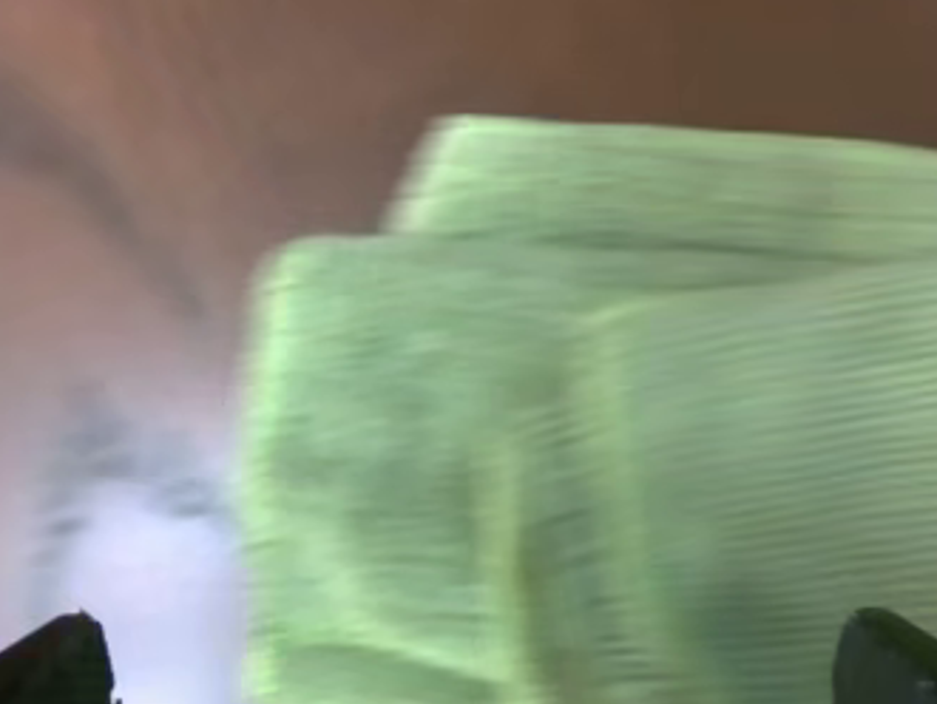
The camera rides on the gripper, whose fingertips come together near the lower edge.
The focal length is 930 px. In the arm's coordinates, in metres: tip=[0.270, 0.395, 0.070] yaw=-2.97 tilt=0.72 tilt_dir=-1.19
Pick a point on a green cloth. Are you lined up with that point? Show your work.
Green cloth: pixel (870, 396)
Spot straight below the gripper: (537, 649)
Gap right in the image ≈ 0.055 m
Gap up in the image ≈ 0.039 m
Image right, in the arm's axes = (cos(yaw), sin(yaw)) = (cos(-2.97), sin(-2.97)) = (-0.985, -0.171)
Image up, in the arm's axes = (-sin(yaw), cos(yaw)) = (0.171, -0.985)
Move = gap right × image right + gap up × image up = 0.055 × (-0.985, -0.171) + 0.039 × (0.171, -0.985) = (-0.048, -0.048) m
New position = tip + move = (0.270, 0.395) + (-0.048, -0.048) = (0.222, 0.347) m
Distance to move = √((-0.048)² + (-0.048)²) = 0.068 m
Lined up (within 0.02 m)? 0.068 ≥ 0.02, so no
